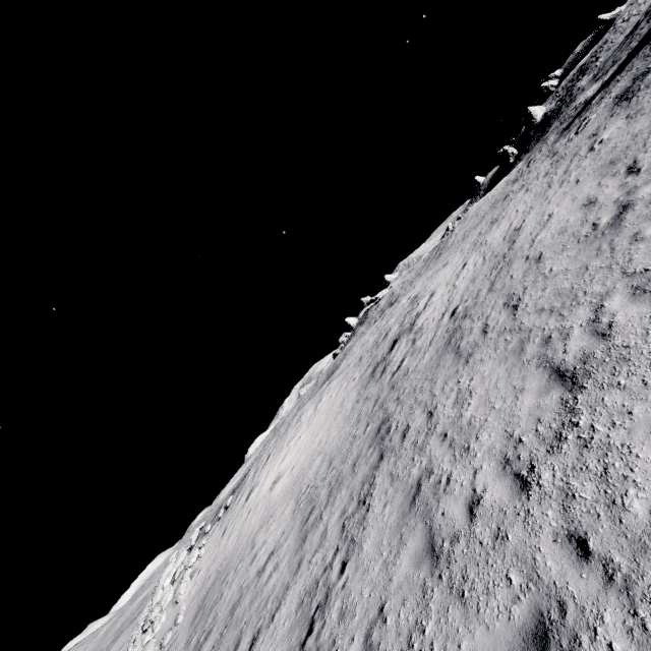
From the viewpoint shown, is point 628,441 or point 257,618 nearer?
point 628,441

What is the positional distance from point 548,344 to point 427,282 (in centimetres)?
1964

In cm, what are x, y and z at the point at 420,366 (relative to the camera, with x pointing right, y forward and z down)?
(377, 1291, 163)

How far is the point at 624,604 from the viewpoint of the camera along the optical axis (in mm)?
3453

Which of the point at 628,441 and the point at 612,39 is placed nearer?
the point at 628,441

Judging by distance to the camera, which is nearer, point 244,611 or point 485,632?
point 485,632

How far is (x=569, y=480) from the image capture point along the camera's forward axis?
4.84 m

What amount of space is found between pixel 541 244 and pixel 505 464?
27.8 feet

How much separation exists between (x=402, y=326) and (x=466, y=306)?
7.42m

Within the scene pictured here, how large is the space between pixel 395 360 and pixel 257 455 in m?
27.9

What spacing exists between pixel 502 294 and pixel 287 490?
1250 cm

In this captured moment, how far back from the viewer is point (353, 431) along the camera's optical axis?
1401 centimetres

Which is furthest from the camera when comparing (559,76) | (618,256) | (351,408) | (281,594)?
(559,76)

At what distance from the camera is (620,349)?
561cm

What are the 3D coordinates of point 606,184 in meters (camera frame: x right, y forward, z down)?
(8.74, 10.11, -4.38)

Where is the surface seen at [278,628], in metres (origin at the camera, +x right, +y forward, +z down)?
(-1.27, 8.72, 8.11)

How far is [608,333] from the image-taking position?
6.07 m

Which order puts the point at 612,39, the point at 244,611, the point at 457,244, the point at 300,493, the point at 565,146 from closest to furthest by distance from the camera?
the point at 244,611
the point at 300,493
the point at 565,146
the point at 457,244
the point at 612,39

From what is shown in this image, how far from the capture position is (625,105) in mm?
13688

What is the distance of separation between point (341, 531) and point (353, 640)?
3117 mm

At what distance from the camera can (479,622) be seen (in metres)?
4.56

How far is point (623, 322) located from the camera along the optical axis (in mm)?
5949

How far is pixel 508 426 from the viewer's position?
663 centimetres
